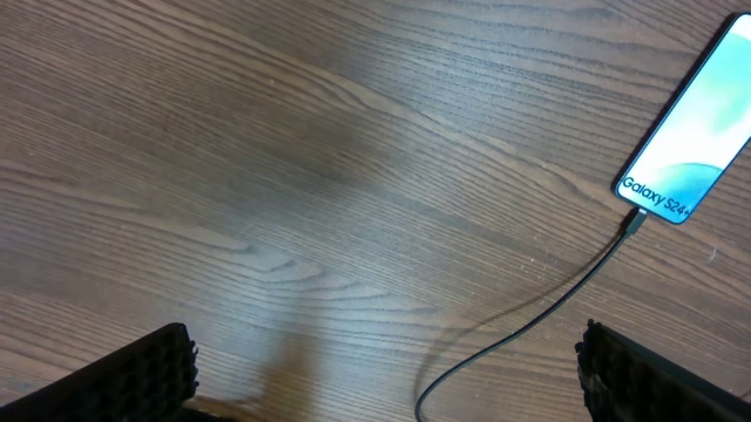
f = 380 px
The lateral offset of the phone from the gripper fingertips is 0.262 m right.
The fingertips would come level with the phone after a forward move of 0.233 m.
